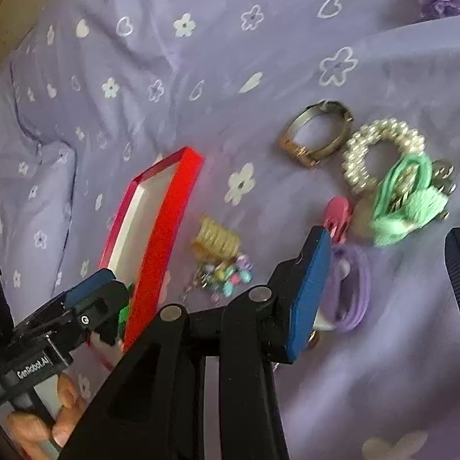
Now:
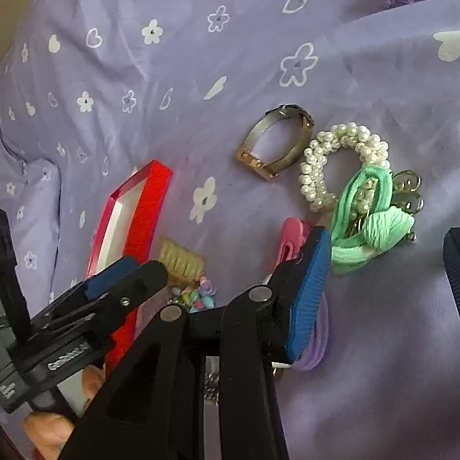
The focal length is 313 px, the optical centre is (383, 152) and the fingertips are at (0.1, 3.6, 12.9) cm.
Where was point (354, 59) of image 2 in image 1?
[391, 65]
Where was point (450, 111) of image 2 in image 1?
out of view
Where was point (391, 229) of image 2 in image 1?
[428, 207]
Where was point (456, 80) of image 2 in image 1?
out of view
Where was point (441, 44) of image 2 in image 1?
out of view
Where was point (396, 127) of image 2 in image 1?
[431, 124]
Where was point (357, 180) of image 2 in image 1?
[400, 166]
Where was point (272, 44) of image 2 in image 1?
[308, 45]
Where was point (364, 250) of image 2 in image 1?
[404, 223]
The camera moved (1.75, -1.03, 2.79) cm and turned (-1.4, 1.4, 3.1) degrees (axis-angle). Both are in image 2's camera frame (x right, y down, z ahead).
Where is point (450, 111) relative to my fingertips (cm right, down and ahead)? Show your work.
Same point in image 1: out of view, so can't triangulate
Estimated depth ≈ 16.0 cm
Right of the camera = (x − centre x) × depth / focal length = (450 − 383) × 16.0 / 313 = 3.4 cm
Down from the camera = (y − centre y) × depth / focal length = (111 − 152) × 16.0 / 313 = -2.1 cm
Offset = (right, down, depth) − fingertips = (3.4, -2.1, 16.0) − (0.1, 3.6, 12.9) = (3.3, -5.7, 3.1) cm
Between the fingers? no
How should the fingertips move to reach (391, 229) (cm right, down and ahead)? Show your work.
Same point in image 1: (428, 207)
Lens distortion: small
Corrected for the turn = (428, 207) rotated by (1.4, -1.4, -3.1) degrees = (423, 197)
Parallax in x = 423 − 391 = 32 px
Pixels from centre = 423 − 383 = 40 px
Depth = (focal length × move right − pixels from centre × move ahead) / parallax = (313 × 1.75 − 40 × 2.79) / 32 = (547.75 − 111.6) / 32 = 436.15 / 32 = 13.6 cm
Right of the camera = (x − centre x) × depth / focal length = (391 − 383) × 13.6 / 313 = 0.3 cm
Down from the camera = (y − centre y) × depth / focal length = (229 − 152) × 13.6 / 313 = 3.3 cm
Offset = (right, down, depth) − fingertips = (0.3, 3.3, 13.6) − (0.1, 3.6, 12.9) = (0.2, -0.3, 0.7) cm
Between the fingers? maybe
